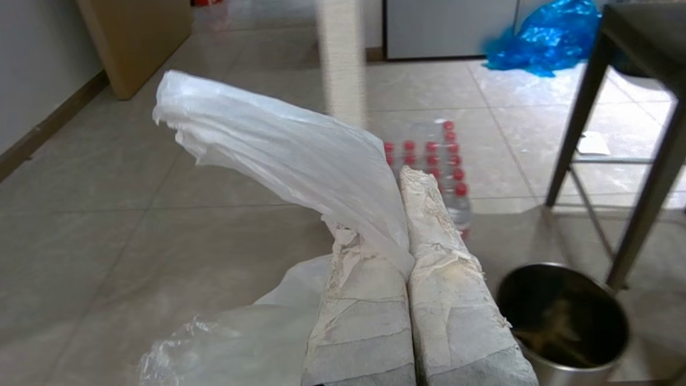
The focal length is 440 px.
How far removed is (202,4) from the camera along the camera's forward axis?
11.321 feet

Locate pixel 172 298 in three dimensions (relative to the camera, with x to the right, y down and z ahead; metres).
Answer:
(-0.433, 0.269, 1.110)

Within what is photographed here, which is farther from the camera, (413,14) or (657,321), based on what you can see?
(413,14)

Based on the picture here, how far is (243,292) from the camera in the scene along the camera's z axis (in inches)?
43.80

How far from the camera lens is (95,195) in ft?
4.906

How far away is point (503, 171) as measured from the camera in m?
1.466

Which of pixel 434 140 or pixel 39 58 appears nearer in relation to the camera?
pixel 434 140

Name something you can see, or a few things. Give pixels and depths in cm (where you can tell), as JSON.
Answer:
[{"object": "blue bag", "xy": [545, 36], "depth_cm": 209.8}, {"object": "trash bag", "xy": [286, 144]}]

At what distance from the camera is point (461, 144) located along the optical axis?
1610 mm

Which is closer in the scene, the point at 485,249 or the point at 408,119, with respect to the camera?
the point at 485,249

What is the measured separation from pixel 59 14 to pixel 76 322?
59.63 inches

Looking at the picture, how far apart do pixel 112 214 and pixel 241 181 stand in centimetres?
41.2

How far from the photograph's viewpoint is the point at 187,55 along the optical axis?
8.346 feet

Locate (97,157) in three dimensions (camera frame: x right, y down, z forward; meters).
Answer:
(-0.936, -0.136, 1.695)

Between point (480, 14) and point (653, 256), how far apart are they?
1456 mm

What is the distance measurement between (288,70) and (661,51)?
1.815 metres

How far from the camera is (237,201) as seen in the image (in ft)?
4.652

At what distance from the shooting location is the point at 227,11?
3.290 m
